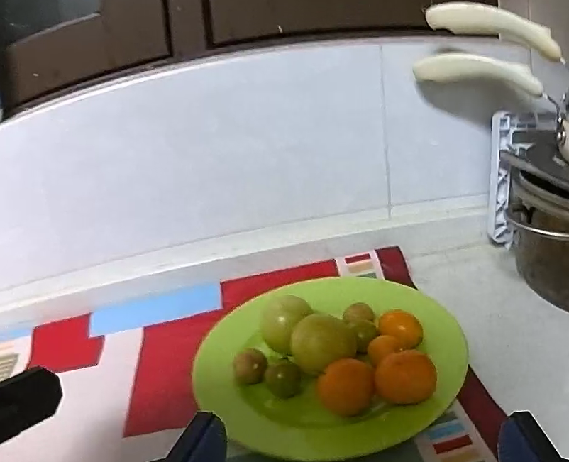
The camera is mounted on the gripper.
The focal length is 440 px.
Seen from the camera, the surface at (167,218) lies at a depth of 46.5 cm.
From the lens, the surface at (20,257) is about 45.6 cm away.
From where the picture was taken, the surface at (208,361) is about 35.1 cm away.
